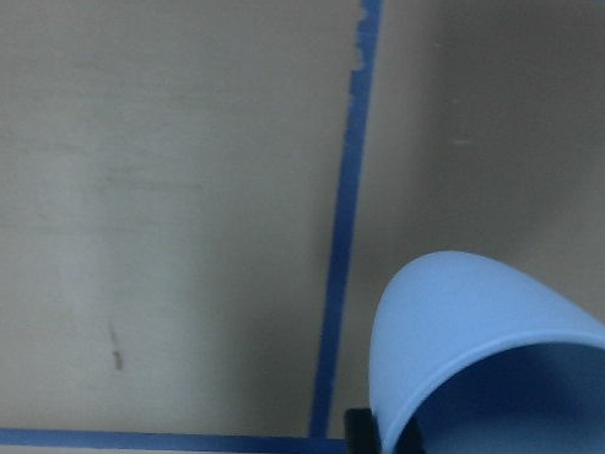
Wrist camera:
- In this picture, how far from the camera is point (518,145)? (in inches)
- ~10.5 inches.
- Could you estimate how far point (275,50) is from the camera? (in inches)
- ~10.1 inches.
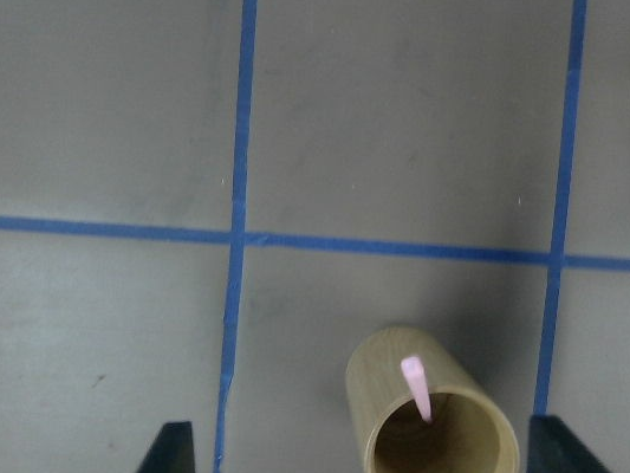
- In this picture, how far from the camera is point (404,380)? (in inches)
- ~11.8 inches.
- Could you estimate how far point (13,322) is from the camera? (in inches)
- ~16.0 inches.
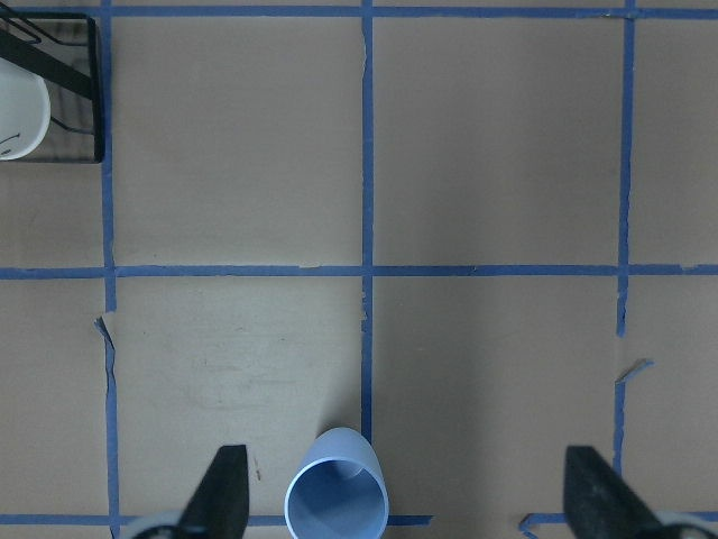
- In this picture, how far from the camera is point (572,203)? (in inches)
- ~19.3 inches.
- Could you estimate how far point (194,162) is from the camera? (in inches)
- ~19.1 inches.
